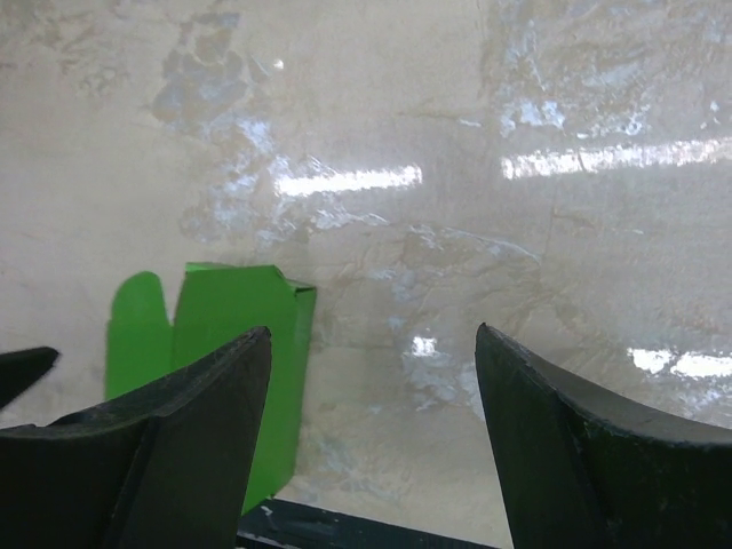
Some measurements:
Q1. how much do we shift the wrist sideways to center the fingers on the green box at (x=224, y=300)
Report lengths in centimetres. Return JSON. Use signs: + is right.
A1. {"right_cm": -6.8}

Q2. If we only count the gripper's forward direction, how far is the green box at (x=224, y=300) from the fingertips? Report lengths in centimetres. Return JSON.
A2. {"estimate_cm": 4.4}

